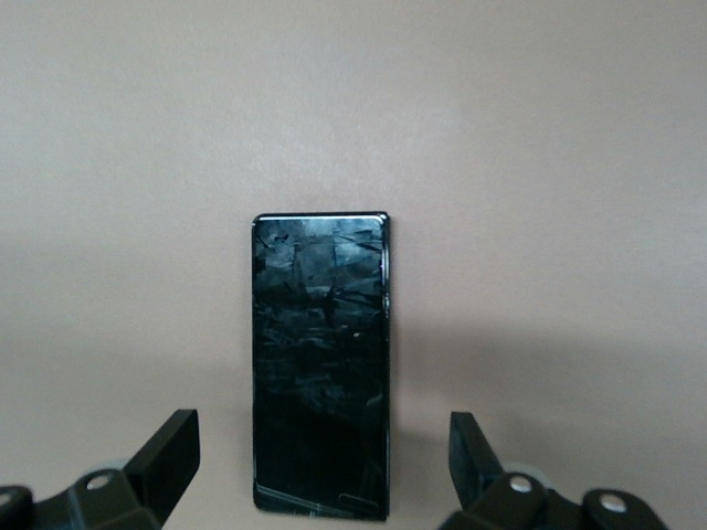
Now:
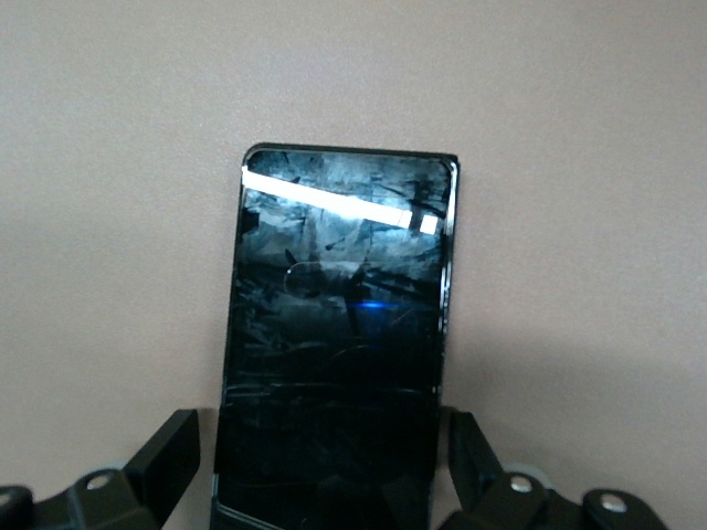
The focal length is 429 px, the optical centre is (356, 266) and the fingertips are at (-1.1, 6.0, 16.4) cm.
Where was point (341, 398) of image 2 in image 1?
[327, 372]
